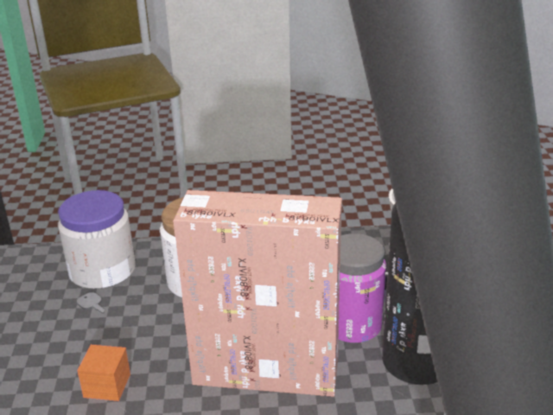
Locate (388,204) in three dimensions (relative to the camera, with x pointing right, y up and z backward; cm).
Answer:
(41.6, 1.1, -277.8)

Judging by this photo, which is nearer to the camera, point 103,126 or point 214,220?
point 214,220

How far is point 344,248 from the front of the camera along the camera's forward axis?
0.796 metres

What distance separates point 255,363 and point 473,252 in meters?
0.445

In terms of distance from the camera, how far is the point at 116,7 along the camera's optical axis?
2.758 meters

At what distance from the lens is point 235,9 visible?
2.754 metres

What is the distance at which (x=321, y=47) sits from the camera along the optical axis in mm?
3538

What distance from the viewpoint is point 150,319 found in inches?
34.38

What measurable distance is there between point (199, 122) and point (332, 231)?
238.4 centimetres

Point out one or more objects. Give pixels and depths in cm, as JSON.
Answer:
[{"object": "jar", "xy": [96, 239], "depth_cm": 88.0}]

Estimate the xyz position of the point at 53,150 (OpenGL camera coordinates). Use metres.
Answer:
(-0.962, 0.244, -3.218)

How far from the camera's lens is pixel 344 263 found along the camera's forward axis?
775 millimetres

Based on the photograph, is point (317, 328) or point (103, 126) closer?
point (317, 328)

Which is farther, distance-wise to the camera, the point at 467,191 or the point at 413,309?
the point at 413,309

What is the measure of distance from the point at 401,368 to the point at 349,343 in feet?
0.251

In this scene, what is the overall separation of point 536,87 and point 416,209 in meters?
3.119

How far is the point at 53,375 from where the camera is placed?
79.9 cm

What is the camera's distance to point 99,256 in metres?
0.894
